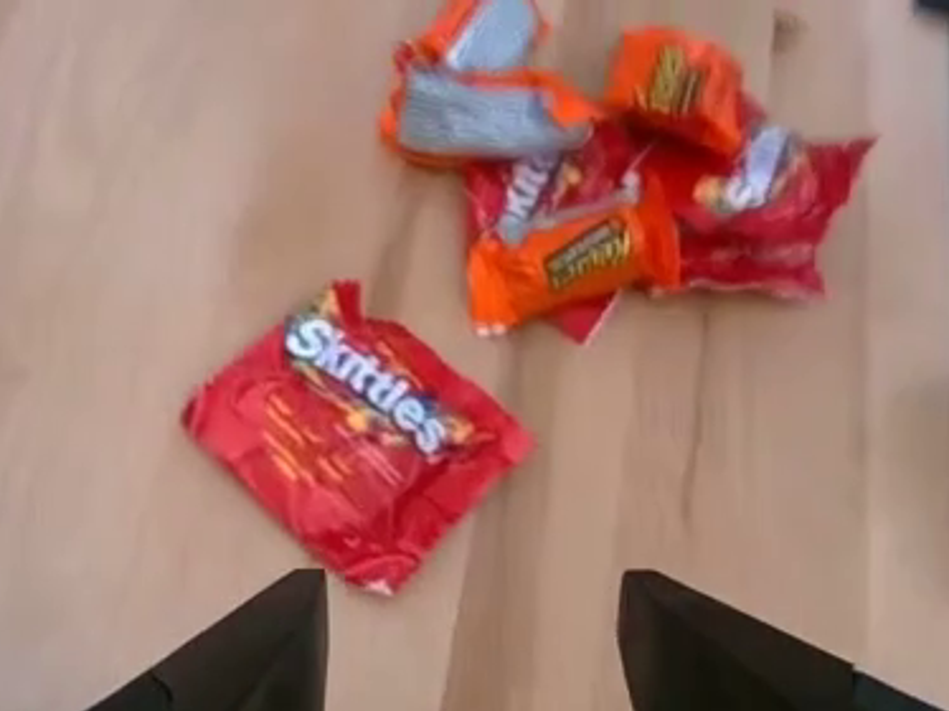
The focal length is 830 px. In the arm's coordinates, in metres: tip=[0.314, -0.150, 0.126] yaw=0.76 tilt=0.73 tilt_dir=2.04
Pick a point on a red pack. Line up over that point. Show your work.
Red pack: at (364, 440)
Going straight down, the gripper lands at: (333, 689)
Error right in the image ≈ 0.005 m
Error up in the image ≈ 0.072 m
Image right, in the arm's axes = (cos(yaw), sin(yaw)) = (cos(0.76), sin(0.76)) = (0.725, 0.689)
Image up, in the arm's axes = (-sin(yaw), cos(yaw)) = (-0.689, 0.725)
Move = error right * image right + error up * image up = 0.005 * (0.725, 0.689) + 0.072 * (-0.689, 0.725) = (-0.046, 0.056) m
New position = tip + move = (0.314, -0.150) + (-0.046, 0.056) = (0.268, -0.094) m
Length of the move = sqrt((-0.046)^2 + 0.056^2) = 0.072 m
Lined up already (within 0.02 m)? 0.072 >= 0.02, so no
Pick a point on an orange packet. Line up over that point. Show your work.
Orange packet: at (673, 74)
Going straight down, the gripper lands at: (333, 689)
Error right in the image ≈ 0.115 m
Error up in the image ≈ 0.221 m
Image right, in the arm's axes = (cos(yaw), sin(yaw)) = (cos(0.76), sin(0.76)) = (0.725, 0.689)
Image up, in the arm's axes = (-sin(yaw), cos(yaw)) = (-0.689, 0.725)
Move = error right * image right + error up * image up = 0.115 * (0.725, 0.689) + 0.221 * (-0.689, 0.725) = (-0.069, 0.239) m
New position = tip + move = (0.314, -0.150) + (-0.069, 0.239) = (0.245, 0.089) m
Length of the move = sqrt((-0.069)^2 + 0.239^2) = 0.249 m
Lined up already (within 0.02 m)? 0.249 >= 0.02, so no
